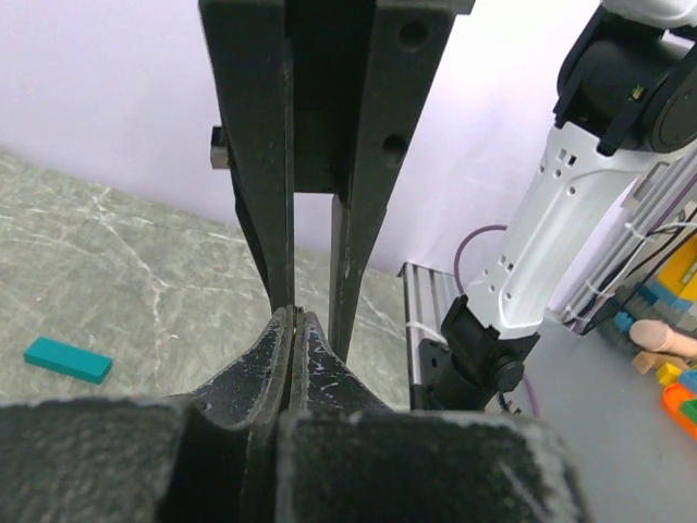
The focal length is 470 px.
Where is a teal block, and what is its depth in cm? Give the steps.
Location: (51, 354)
Edge pixels: (28, 347), (107, 372)
Apparent size = √((107 − 28)² + (372 − 347)²) = 83 px
Real size ≈ 7.8 cm
Distance from the camera = focal length × real size ÷ apparent size = 470 × 7.8 ÷ 83 = 44.2 cm
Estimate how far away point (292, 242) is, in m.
0.156
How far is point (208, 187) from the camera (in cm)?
74.9
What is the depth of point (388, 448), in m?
0.032
